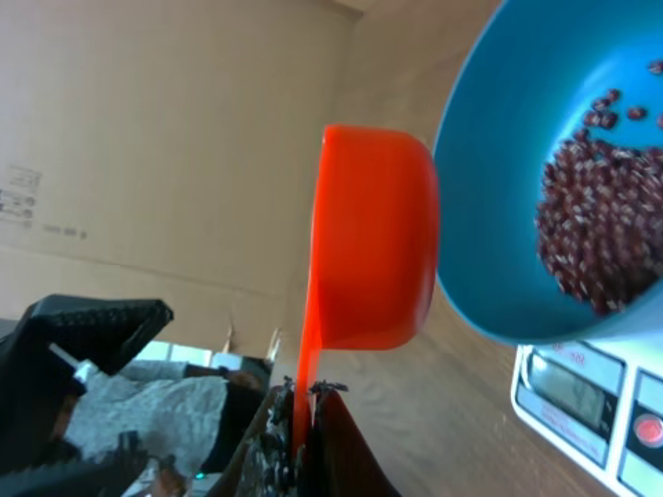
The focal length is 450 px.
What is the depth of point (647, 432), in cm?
19.9
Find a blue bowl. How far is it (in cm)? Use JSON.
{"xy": [562, 49], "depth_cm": 22.4}
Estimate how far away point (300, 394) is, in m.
0.084
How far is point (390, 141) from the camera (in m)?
0.105
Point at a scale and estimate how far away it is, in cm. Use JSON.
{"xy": [642, 406], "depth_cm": 20.1}
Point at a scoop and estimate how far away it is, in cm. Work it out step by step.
Position in the image: (376, 205)
Edges: (308, 290), (429, 302)
Size in the image = √((429 - 308)² + (302 - 290)²) = 122 px
Actual size ≈ 2.8 cm
Depth = focal length · actual size / size in the image = 450 · 2.8 / 122 = 10.3 cm
